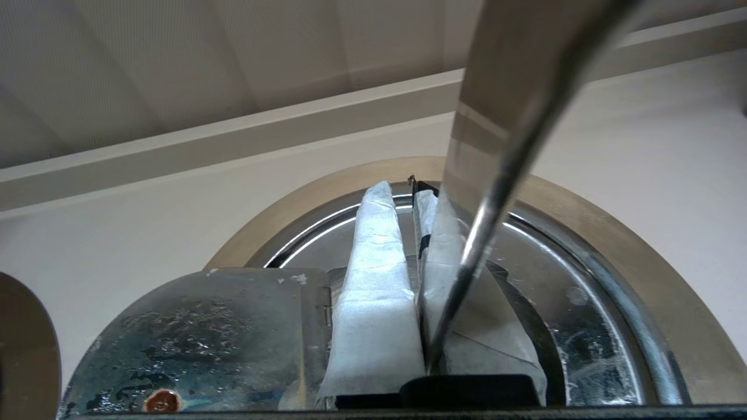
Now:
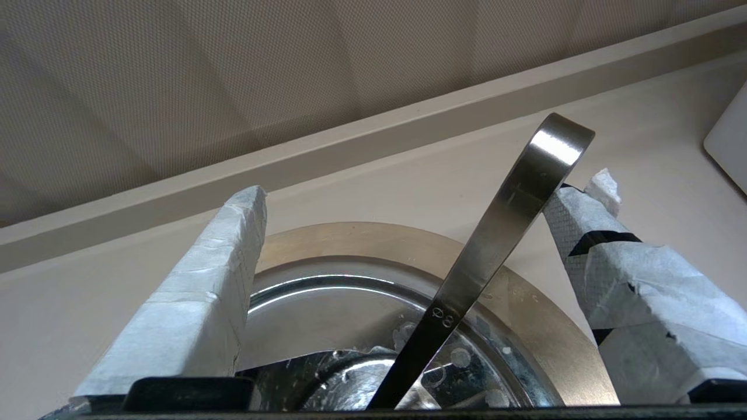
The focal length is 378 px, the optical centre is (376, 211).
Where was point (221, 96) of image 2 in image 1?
[337, 41]
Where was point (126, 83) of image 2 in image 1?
[268, 17]
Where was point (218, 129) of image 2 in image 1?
[325, 72]
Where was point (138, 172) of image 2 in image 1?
[245, 105]
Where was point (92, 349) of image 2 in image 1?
[201, 245]
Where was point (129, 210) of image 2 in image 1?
[241, 133]
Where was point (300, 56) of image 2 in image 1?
[409, 15]
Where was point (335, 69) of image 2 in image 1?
[432, 31]
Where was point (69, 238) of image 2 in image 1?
[180, 155]
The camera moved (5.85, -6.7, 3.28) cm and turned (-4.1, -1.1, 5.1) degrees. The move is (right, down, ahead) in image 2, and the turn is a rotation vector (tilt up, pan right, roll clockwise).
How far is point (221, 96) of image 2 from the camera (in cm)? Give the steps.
Same point in image 1: (337, 41)
Lens distortion: small
With the camera's turn undone = (337, 41) rotated by (4.1, 1.1, -5.1) degrees = (326, 12)
Parallax in x = 326 - 221 = 105 px
Pixels from centre = 326 - 376 = -50 px
Depth = (focal length · move right - pixels from centre · move ahead) / parallax = (378 · 5.85 - (-50) · 3.28) / 105 = (2211.3 - (-164)) / 105 = 2375.3 / 105 = 22.6 cm
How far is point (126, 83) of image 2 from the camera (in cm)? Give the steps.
Same point in image 1: (268, 17)
Lens distortion: small
With the camera's turn undone = (268, 17) rotated by (4.1, 1.1, -5.1) degrees = (253, -7)
Parallax in x = 253 - 126 = 127 px
Pixels from centre = 253 - 376 = -123 px
Depth = (focal length · move right - pixels from centre · move ahead) / parallax = (378 · 5.85 - (-123) · 3.28) / 127 = (2211.3 - (-403.44)) / 127 = 2614.74 / 127 = 20.6 cm
